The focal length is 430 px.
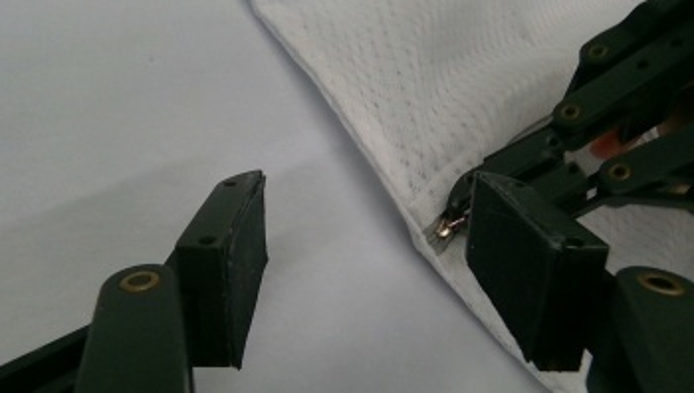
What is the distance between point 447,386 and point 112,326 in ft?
0.38

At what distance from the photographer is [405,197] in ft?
0.53

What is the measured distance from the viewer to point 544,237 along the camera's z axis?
0.07 metres

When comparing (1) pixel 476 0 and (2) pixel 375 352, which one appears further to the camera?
(1) pixel 476 0

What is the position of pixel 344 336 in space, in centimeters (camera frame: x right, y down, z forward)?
(-0.1, 4.4, 13.5)

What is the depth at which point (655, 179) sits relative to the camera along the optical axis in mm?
131

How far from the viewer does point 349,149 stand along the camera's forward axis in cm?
16.3

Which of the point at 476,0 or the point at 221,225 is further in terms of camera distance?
the point at 476,0

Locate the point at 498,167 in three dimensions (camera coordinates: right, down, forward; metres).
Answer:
(0.052, -0.010, 0.151)

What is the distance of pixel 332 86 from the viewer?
16.8 cm

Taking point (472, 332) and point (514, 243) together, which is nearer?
point (514, 243)

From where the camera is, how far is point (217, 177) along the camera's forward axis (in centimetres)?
13.9

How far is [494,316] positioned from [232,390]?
0.09 m

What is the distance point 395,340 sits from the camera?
0.14 m

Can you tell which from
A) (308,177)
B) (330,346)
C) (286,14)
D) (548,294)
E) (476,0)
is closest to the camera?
(548,294)

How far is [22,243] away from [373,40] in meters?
0.15

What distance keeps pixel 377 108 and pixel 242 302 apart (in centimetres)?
11.0

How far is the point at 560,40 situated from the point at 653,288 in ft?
0.71

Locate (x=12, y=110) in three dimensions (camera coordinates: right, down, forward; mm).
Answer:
(-99, -26, 122)

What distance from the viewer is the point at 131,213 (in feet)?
0.41

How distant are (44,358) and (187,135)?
9.1 centimetres

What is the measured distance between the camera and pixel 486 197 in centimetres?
9.8

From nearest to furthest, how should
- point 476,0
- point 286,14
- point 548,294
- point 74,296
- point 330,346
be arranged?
point 548,294 → point 74,296 → point 330,346 → point 286,14 → point 476,0
